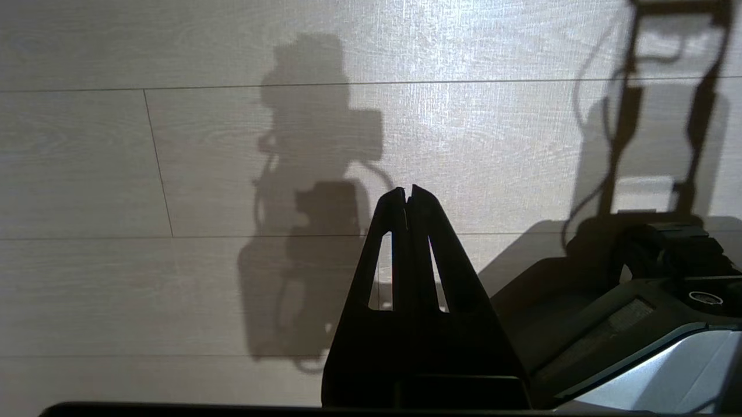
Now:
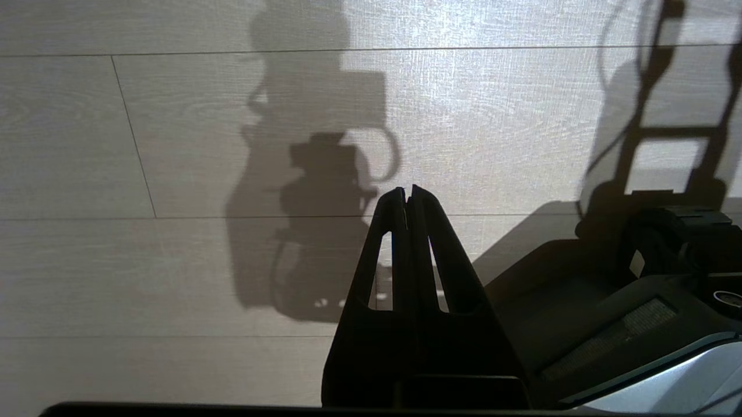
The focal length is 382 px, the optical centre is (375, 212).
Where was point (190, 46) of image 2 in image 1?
[214, 81]
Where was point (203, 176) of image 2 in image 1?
[219, 197]
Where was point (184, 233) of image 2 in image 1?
[198, 252]
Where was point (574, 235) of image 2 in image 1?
[565, 253]
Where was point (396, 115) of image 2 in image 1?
[396, 140]
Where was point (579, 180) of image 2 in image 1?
[567, 200]
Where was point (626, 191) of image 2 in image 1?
[612, 210]
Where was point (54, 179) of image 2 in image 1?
[82, 200]
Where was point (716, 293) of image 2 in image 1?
[691, 293]
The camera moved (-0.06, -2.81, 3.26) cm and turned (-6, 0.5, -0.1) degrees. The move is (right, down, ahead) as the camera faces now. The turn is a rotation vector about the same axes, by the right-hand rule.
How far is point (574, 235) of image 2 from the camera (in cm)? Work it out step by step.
Same point in image 1: (565, 253)
Lens distortion: small
With the camera's turn undone = (565, 253) rotated by (6, -0.5, 0.1) degrees = (560, 213)
Parallax in y = 213 - 235 = -22 px
Pixels from centre = 213 - 212 = 1 px
Depth = (focal length * move down - pixels from centre * move ahead) / parallax = (382 * (-2.81) - 1 * 3.26) / (-22) = (-1073.42 - 3.26) / (-22) = -1076.68 / (-22) = 48.9 cm
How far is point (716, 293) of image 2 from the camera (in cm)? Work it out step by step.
Same point in image 1: (691, 293)
Lens distortion: small
With the camera's turn undone = (691, 293) rotated by (6, -0.5, 0.1) degrees = (680, 252)
Parallax in y = 252 - 293 = -41 px
Pixels from centre = 252 - 212 = 40 px
Depth = (focal length * move down - pixels from centre * move ahead) / parallax = (382 * (-2.81) - 40 * 3.26) / (-41) = (-1073.42 - 130.4) / (-41) = -1203.82 / (-41) = 29.4 cm
